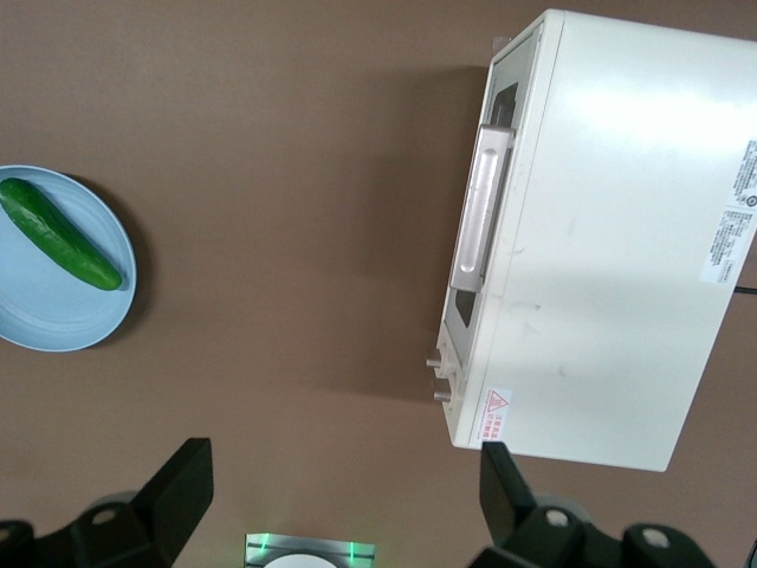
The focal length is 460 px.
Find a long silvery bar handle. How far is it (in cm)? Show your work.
Position in the image: (495, 141)
Endpoints: (463, 289), (497, 127)
Size in the image = √((497 − 463)² + (289 − 127)²) = 166 px
Actual size ≈ 13.2 cm
Distance from the camera = focal length × actual size ÷ size in the image = 460 × 13.2 ÷ 166 = 36.6 cm
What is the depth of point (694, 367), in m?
0.388
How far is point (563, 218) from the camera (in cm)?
35.2
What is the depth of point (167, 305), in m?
0.579
